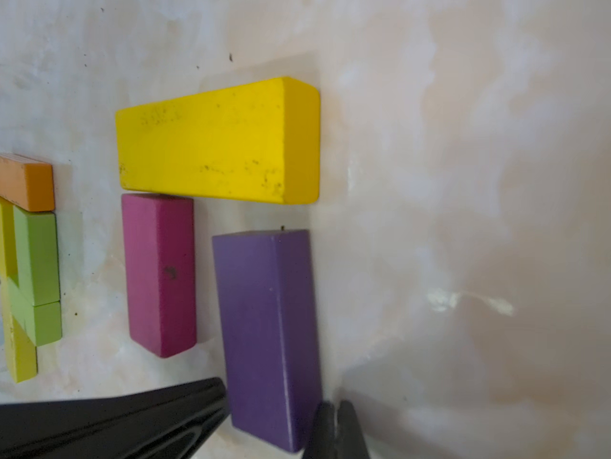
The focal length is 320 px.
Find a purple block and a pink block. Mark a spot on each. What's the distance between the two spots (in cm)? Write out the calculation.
Purple block: at (263, 263), depth ~ 8.8 cm
Pink block: at (155, 216), depth ~ 12.1 cm
Gap in the image plane ~ 5.1 cm
Depth gap = 12.1 - 8.8 = 3.3 cm
Straight-line distance = sqrt(gap in the image plane**2 + depth gap**2) = sqrt(5.1**2 + 3.3**2) = 6.1 cm
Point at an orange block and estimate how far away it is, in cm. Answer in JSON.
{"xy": [21, 176], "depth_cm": 20.6}
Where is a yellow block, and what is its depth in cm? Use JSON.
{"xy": [232, 142], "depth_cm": 9.3}
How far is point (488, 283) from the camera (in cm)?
7.5
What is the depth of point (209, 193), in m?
0.102
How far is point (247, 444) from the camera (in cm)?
13.2
